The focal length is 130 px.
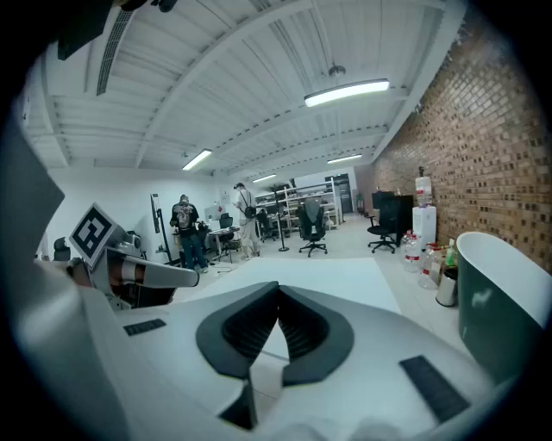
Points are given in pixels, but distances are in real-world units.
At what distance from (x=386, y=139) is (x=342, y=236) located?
2.871m

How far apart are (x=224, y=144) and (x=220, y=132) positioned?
0.476 m

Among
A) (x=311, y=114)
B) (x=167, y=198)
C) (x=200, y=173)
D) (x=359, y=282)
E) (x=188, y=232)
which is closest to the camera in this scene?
(x=359, y=282)

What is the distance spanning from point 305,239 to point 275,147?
2679mm

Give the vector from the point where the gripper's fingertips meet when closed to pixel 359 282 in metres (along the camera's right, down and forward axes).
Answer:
(0.333, 0.204, 0.331)

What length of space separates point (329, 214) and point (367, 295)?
14.858 ft

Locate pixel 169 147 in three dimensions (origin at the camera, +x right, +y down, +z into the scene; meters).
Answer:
(-2.438, -1.608, 2.183)

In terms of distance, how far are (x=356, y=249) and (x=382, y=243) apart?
0.531m

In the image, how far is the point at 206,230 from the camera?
2878mm

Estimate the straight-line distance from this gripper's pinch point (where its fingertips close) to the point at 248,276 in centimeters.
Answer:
63.1

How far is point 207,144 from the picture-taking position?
2579 millimetres

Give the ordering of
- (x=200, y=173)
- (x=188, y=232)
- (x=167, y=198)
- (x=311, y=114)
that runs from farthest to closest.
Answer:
(x=200, y=173), (x=167, y=198), (x=188, y=232), (x=311, y=114)

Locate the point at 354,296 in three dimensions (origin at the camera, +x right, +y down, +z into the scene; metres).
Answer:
(0.269, 0.272, 0.373)

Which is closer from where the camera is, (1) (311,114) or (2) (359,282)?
(2) (359,282)

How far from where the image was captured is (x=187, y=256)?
2.276 m

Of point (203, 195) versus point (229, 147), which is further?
point (203, 195)

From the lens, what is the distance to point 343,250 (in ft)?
8.232

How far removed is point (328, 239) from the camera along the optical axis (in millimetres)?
3409

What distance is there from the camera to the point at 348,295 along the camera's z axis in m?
0.390

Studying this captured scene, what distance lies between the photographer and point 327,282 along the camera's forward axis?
495 millimetres

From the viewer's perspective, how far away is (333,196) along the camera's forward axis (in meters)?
4.481

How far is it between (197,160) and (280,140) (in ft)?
6.914

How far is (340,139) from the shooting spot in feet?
9.519

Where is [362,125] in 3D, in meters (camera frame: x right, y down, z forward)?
(2.036, -2.255, 2.369)

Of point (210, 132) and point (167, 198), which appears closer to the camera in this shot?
point (210, 132)

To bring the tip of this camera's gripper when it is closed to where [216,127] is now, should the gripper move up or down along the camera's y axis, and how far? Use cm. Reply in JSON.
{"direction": "up", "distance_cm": 185.8}

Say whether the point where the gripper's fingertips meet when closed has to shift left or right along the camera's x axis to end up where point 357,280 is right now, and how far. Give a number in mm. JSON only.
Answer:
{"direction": "right", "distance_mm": 335}
